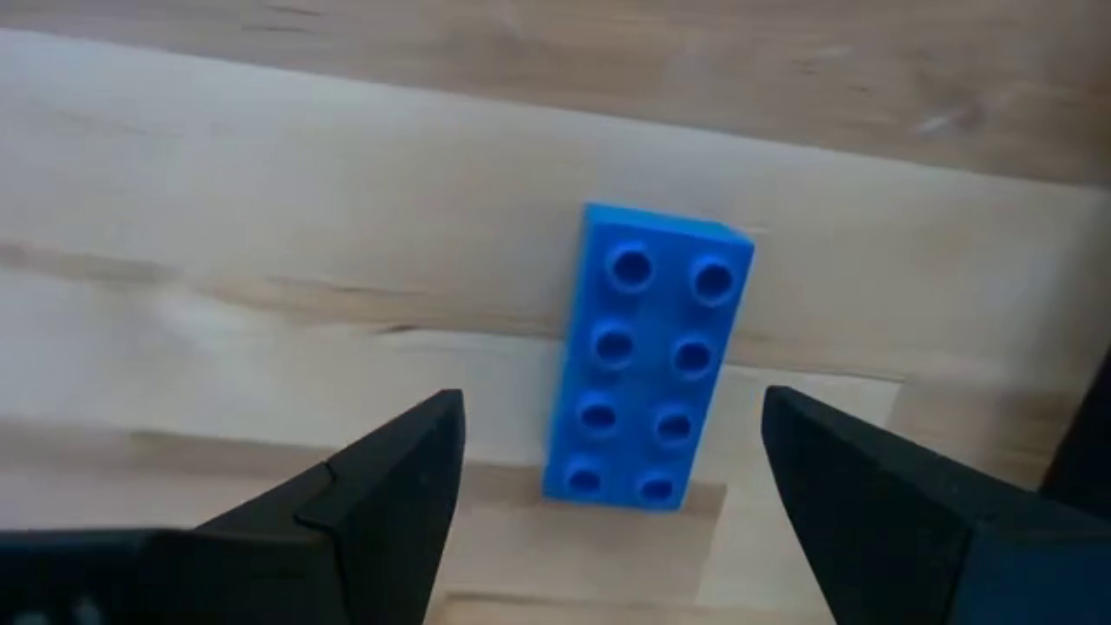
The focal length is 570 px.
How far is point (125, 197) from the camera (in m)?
0.123
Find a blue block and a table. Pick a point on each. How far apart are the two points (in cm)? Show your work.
Blue block: at (651, 355), depth ≈ 12.8 cm
Table: at (262, 174), depth ≈ 12.3 cm
Gap across the image ≈ 9.5 cm
Depth gap = 12.8 − 12.3 = 0.5 cm
Straight-line distance = √(gap across the image² + depth gap²) = √(9.5² + 0.5²) = 9.5 cm
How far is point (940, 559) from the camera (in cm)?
6.2
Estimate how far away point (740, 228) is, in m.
0.132
